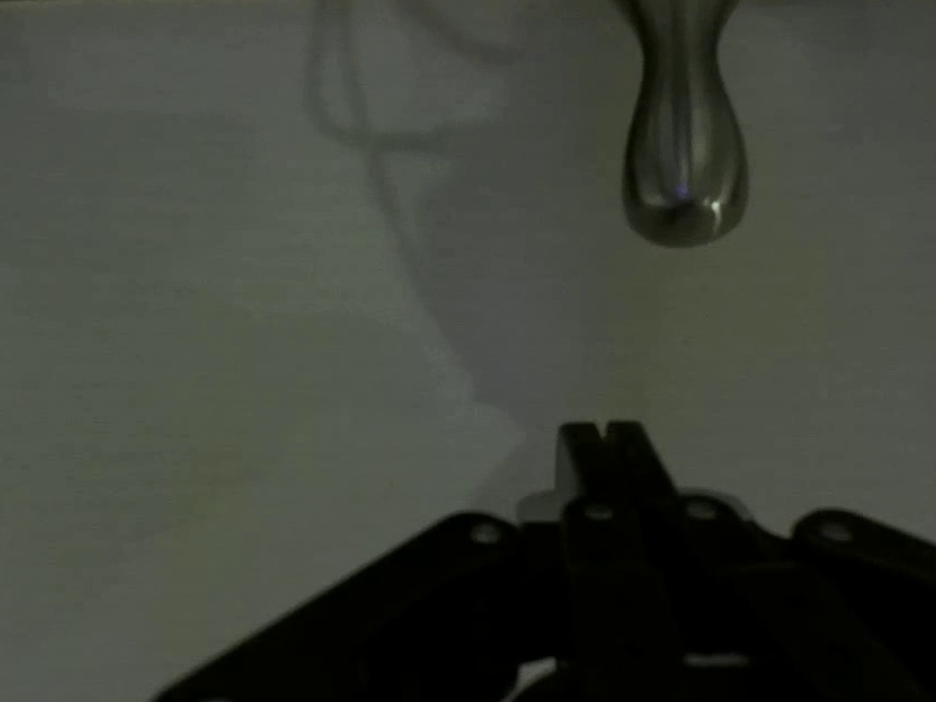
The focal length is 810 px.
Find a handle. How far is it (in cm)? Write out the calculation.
Position in the image: (684, 162)
Opposite edges: (631, 123), (735, 121)
Apparent span = √((735 - 631)² + (123 - 121)²) = 104 px
Physical span ≈ 2.4 cm
Distance = focal length · physical span / apparent span = 810 · 2.4 / 104 = 18.7 cm
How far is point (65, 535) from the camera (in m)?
0.34
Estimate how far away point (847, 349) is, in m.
0.30
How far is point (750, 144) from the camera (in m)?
0.31
